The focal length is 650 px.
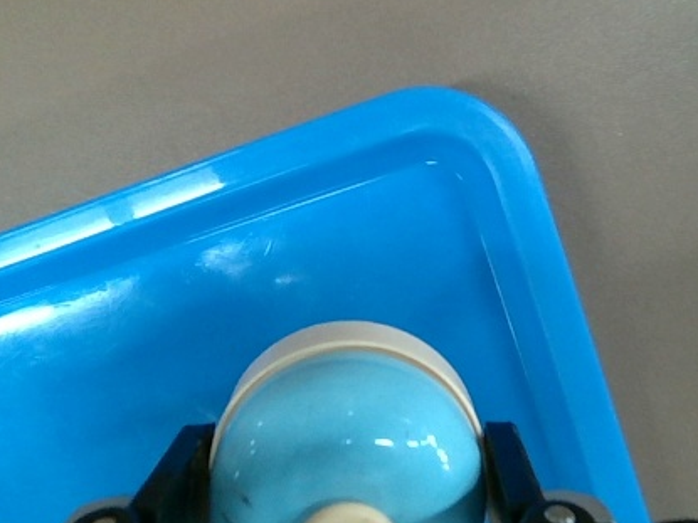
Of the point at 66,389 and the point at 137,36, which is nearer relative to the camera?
the point at 137,36

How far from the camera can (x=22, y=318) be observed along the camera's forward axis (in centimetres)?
27.6

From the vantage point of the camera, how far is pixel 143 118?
0.836ft

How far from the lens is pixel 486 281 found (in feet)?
0.769

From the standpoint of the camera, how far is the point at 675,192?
0.220 meters

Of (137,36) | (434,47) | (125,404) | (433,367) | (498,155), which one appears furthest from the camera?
(125,404)

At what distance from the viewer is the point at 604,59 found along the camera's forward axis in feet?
0.713

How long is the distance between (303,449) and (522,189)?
114 mm

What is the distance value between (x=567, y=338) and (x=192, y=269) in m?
0.142

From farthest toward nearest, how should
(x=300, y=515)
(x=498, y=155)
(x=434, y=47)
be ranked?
(x=434, y=47) → (x=498, y=155) → (x=300, y=515)

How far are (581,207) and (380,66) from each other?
0.088m

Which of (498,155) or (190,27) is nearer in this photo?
(498,155)

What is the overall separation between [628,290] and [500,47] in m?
0.098

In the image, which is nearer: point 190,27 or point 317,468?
point 317,468

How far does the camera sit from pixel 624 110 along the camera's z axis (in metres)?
0.219

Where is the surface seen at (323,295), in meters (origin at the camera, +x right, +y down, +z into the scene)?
(-0.009, 0.012, 0.248)

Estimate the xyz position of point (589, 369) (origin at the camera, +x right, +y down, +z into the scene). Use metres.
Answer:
(0.076, 0.034, 0.205)

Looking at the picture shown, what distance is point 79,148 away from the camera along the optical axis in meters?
0.262

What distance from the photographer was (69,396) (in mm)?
277

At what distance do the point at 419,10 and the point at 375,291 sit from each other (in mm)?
104

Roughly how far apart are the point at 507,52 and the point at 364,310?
0.107 m

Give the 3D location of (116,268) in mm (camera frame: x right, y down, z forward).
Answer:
(-91, 2, 262)

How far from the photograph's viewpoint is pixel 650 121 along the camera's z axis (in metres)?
0.218
